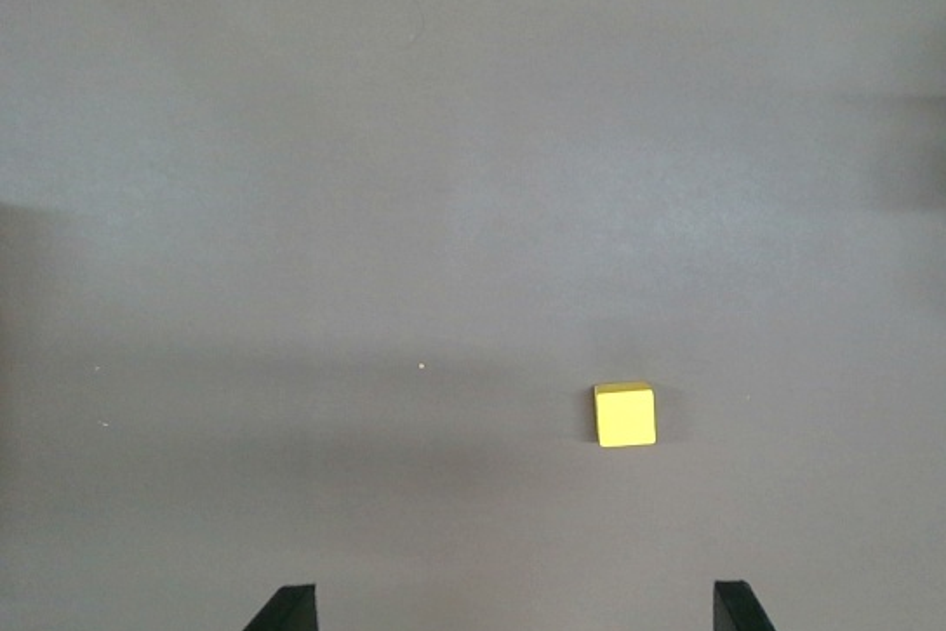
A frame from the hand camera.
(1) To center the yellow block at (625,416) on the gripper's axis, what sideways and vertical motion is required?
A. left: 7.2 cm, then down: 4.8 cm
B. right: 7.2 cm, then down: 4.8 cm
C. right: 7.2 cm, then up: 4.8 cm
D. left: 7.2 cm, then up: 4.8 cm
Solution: B.
